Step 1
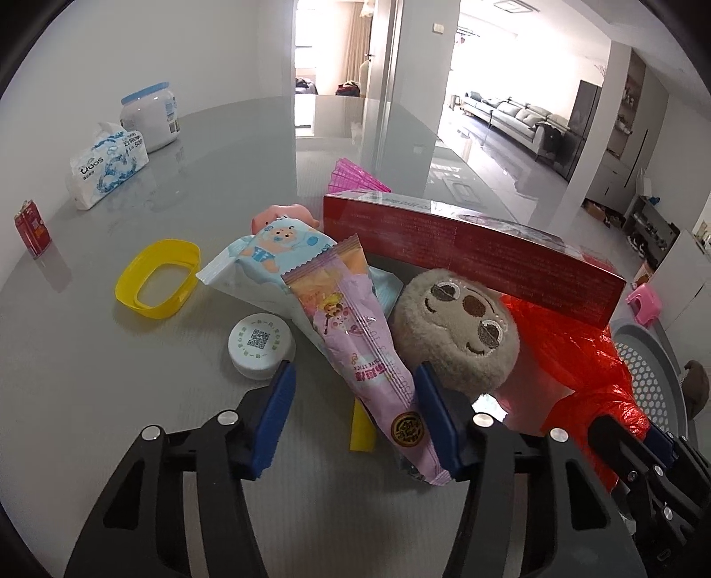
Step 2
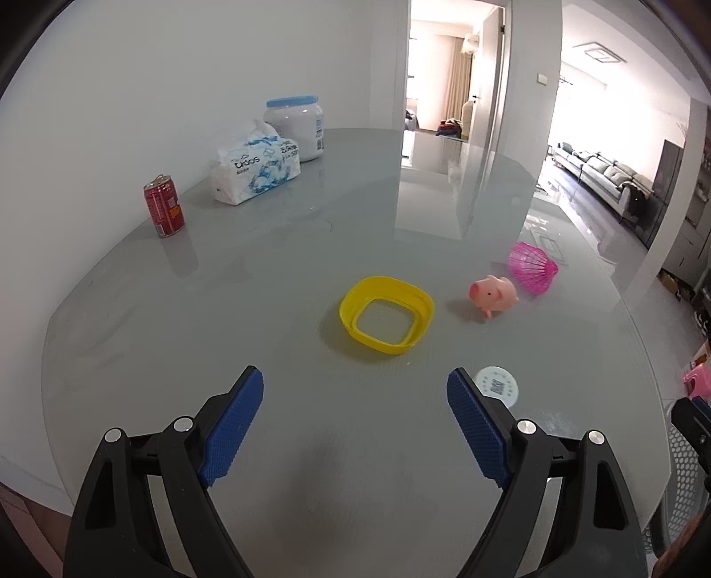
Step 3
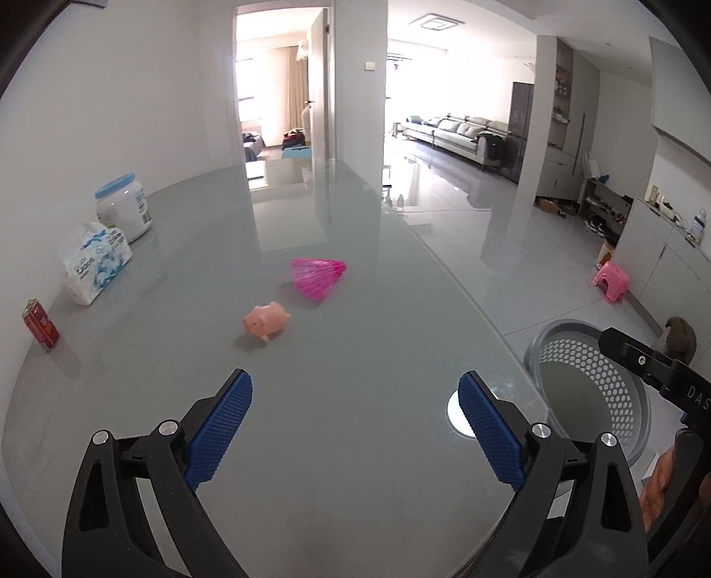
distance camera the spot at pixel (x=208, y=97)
approx. 138.5 cm
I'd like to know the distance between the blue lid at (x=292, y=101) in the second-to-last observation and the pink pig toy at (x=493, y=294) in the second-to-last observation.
approx. 56.8 cm
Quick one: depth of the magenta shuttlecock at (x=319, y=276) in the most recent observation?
approx. 34.3 cm
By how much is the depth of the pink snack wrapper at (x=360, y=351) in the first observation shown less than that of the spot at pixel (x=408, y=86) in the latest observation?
492.5 cm
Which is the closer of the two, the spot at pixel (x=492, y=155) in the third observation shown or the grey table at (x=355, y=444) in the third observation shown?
the grey table at (x=355, y=444) in the third observation shown
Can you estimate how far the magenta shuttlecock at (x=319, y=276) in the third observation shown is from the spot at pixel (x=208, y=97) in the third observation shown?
approx. 206.9 cm
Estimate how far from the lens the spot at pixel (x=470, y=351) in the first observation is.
approx. 12.1 cm
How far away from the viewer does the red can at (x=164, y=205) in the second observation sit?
approx. 31.3 cm
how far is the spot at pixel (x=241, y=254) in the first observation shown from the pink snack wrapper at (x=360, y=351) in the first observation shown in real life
approx. 9.1 cm
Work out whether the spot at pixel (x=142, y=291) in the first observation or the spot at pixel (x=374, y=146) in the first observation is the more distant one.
the spot at pixel (x=374, y=146) in the first observation
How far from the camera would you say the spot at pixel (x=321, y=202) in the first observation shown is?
approx. 27.2 cm
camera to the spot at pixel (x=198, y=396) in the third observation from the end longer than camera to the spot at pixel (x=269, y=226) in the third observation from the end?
no
